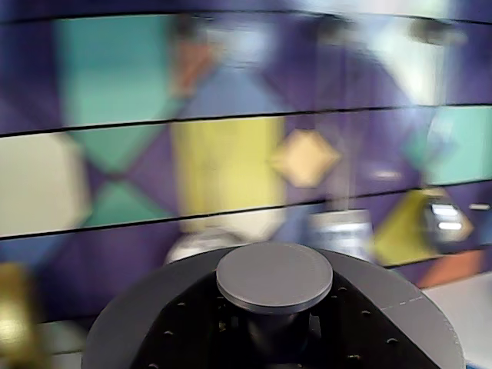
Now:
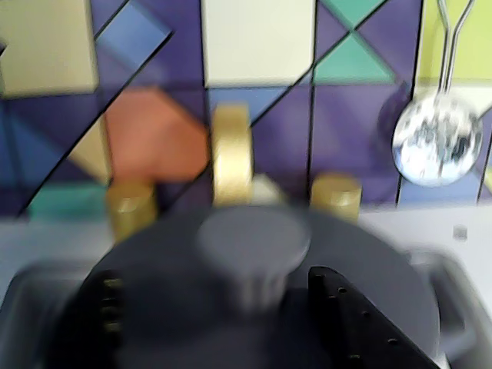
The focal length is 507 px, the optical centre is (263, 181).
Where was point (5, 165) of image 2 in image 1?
out of view
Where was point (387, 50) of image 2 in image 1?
[156, 188]
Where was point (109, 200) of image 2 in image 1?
out of view
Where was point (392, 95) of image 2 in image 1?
[169, 229]
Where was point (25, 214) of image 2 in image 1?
out of view
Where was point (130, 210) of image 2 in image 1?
out of view
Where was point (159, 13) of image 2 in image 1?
out of view
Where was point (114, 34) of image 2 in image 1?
out of view
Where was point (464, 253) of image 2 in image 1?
out of view
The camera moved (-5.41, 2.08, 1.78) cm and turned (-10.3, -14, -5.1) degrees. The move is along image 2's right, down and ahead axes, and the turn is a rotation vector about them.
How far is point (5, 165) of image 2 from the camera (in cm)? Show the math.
Match in image 1: out of view, so can't triangulate
Depth by eye ~ 29.7 cm
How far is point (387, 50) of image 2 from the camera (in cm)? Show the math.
Match in image 1: (156, 188)
Lens distortion: small
Without the rotation = (156, 188) rotated by (10.3, 14, 5.1) degrees = (285, 93)
Parallax in x = 285 - 387 = -102 px
Pixels from centre = 285 - 263 = 22 px
Depth = (focal length * move right - pixels from centre * move ahead) / parallax = (507 * (-5.41) - 22 * 1.78) / (-102) = (-2742.87 - 39.16) / (-102) = -2782.03 / (-102) = 27.3 cm
